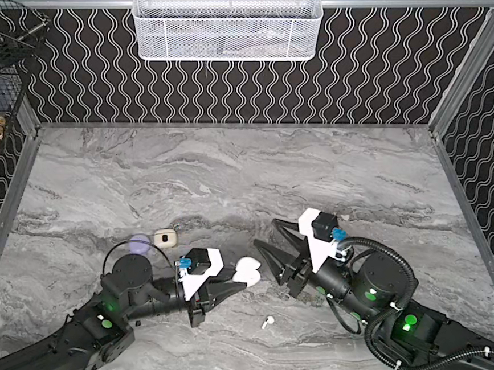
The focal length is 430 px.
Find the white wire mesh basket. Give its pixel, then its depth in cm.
(170, 23), 103.9 cm
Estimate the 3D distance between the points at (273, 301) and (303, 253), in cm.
31.5
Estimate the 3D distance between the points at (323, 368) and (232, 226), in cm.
36.0
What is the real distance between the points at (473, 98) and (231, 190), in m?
0.682
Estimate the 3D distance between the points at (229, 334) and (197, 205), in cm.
32.3
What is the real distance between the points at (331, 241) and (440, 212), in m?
0.606
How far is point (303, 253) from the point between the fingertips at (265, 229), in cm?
8.6
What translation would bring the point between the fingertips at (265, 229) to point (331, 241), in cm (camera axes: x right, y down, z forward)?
7.8, 0.2, -10.9
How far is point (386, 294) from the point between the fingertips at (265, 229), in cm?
21.6
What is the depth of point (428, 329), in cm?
56.6
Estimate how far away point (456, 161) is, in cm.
118.7
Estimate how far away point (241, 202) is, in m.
1.060
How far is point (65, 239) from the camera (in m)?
1.000
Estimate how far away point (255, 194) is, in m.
1.083
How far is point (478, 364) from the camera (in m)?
0.512
